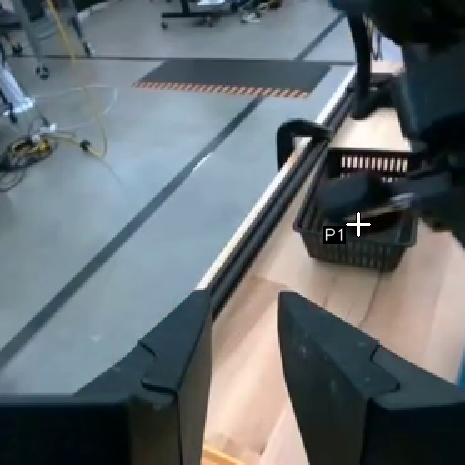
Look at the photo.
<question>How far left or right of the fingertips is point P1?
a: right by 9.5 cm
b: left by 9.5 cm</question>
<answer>a</answer>
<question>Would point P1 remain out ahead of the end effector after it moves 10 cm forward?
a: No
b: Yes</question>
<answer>b</answer>
